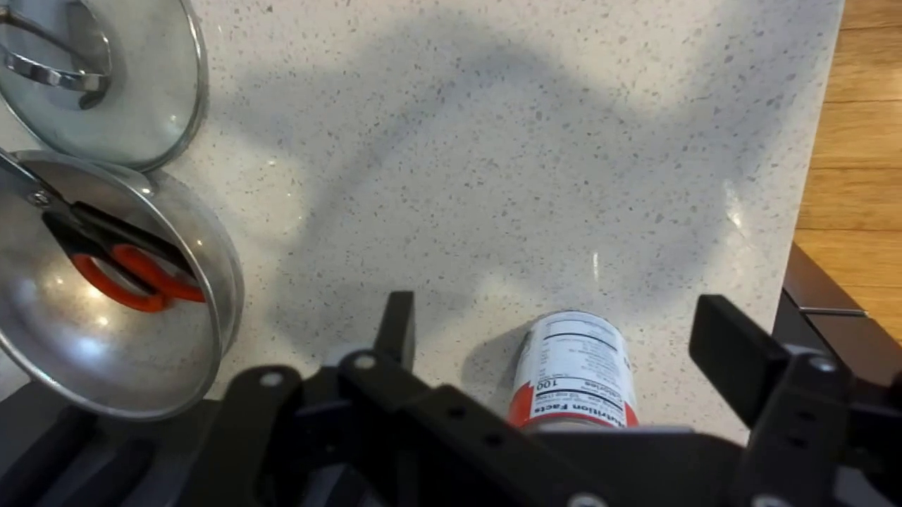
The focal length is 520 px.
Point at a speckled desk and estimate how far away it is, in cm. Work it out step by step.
Position in the image: (451, 211)
Opposite edges: (164, 168), (795, 220)
Apparent size = sqrt((795 - 164)^2 + (220 - 168)^2) = 633 px
Physical size ≈ 41.5 cm
Depth = focal length * physical size / apparent size = 520 * 41.5 / 633 = 34.1 cm
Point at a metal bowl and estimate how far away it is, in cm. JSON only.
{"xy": [84, 359], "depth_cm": 42.4}
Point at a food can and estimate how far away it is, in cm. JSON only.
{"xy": [574, 366], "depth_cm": 29.0}
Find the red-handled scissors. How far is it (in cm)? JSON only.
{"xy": [151, 275], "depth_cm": 38.5}
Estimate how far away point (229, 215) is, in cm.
37.9
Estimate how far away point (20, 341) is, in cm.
40.7
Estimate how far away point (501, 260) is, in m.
0.347
